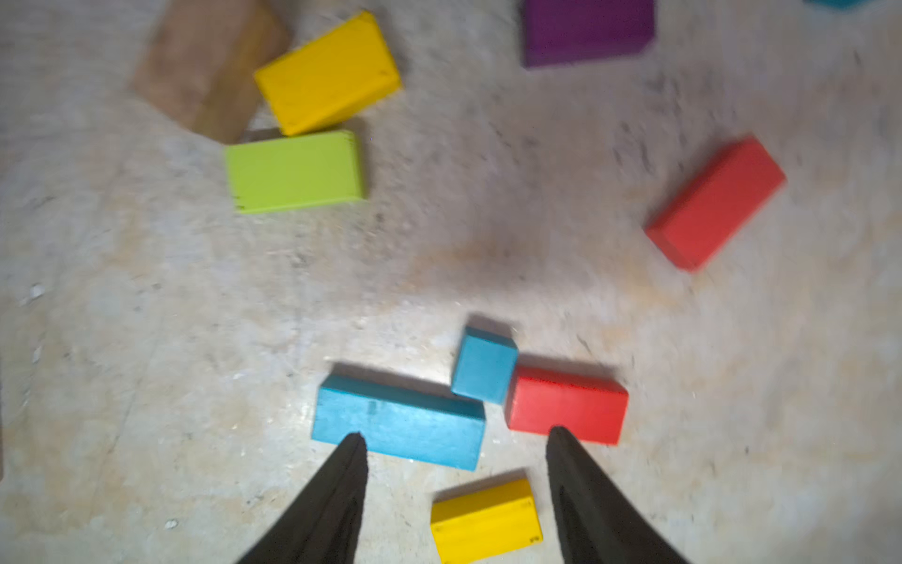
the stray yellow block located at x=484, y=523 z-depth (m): 0.174
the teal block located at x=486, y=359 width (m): 0.029
